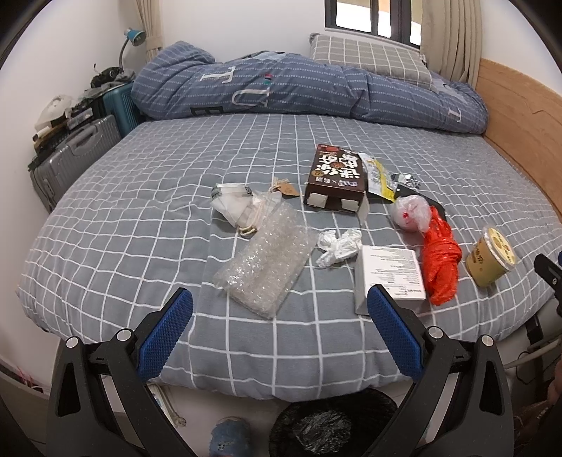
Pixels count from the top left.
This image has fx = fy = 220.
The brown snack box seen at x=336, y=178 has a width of four inches.
